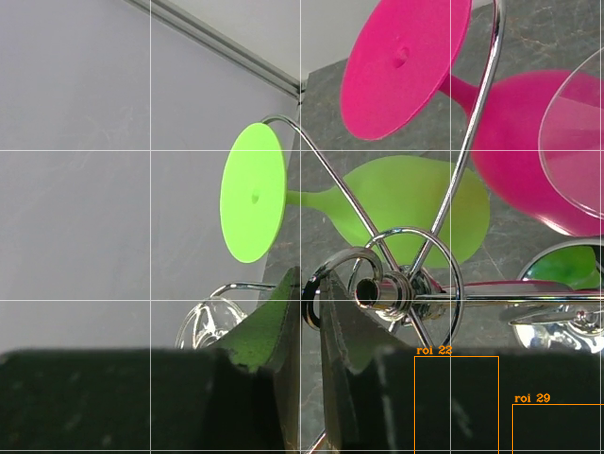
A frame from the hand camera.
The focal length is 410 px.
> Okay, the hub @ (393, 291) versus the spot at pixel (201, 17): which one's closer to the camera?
the hub @ (393, 291)
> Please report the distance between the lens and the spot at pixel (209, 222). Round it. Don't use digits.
eighty-three centimetres
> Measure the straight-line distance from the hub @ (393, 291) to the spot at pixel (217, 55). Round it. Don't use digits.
eighty centimetres
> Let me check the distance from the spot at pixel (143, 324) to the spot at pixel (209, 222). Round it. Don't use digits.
twenty-three centimetres
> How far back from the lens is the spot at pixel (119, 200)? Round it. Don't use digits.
seventy-three centimetres
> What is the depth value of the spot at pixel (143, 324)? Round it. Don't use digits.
seventy-six centimetres
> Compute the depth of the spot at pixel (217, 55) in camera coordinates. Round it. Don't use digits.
eighty-four centimetres
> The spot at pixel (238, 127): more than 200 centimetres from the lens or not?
nope
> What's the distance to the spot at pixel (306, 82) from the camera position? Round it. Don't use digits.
ninety-two centimetres
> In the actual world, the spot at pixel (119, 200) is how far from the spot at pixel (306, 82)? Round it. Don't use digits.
forty-seven centimetres
